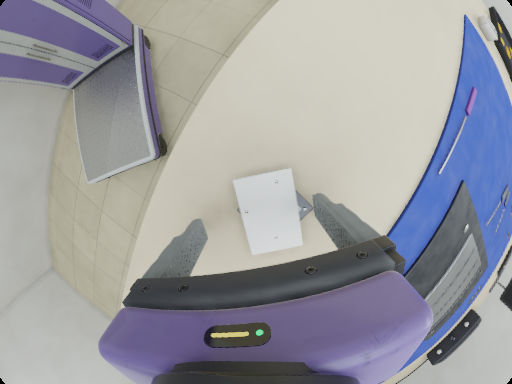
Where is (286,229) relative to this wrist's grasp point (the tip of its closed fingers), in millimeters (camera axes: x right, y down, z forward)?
(31, 15, 20)

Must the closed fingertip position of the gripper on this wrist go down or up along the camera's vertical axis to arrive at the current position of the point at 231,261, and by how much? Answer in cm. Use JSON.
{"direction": "down", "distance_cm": 6.0}

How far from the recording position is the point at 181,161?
192mm

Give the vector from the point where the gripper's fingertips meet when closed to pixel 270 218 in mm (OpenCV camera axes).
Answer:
(13, 3, 17)

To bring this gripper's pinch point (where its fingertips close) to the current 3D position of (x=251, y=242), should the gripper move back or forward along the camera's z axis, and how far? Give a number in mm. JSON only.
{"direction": "forward", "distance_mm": 24}

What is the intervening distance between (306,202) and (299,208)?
0.010 metres

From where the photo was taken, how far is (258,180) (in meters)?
0.190

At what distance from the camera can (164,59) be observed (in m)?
0.779

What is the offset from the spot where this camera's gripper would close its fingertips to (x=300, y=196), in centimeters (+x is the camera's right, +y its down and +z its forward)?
(4.5, -2.1, 1.4)

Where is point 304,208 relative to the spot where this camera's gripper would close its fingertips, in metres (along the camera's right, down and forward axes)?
(0.050, -0.008, 0.014)

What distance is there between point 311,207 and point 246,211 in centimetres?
7.0

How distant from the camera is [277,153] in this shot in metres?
0.190

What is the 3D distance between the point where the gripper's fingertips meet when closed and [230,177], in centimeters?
5.1

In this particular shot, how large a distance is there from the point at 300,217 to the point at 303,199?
0.021 metres

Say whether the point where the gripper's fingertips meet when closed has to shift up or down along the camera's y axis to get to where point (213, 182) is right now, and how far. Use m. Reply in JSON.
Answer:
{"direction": "up", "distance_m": 0.036}

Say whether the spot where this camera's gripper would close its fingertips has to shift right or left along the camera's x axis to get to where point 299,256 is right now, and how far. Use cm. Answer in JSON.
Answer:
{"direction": "right", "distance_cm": 5.1}

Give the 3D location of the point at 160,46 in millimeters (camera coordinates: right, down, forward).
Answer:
(-536, -817, 754)

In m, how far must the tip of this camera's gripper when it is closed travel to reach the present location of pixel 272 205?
0.023

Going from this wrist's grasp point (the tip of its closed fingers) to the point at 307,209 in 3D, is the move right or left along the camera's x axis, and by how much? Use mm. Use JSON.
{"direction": "right", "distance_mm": 54}

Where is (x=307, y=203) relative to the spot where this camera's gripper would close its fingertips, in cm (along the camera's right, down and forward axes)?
(5.3, -1.3, 1.6)
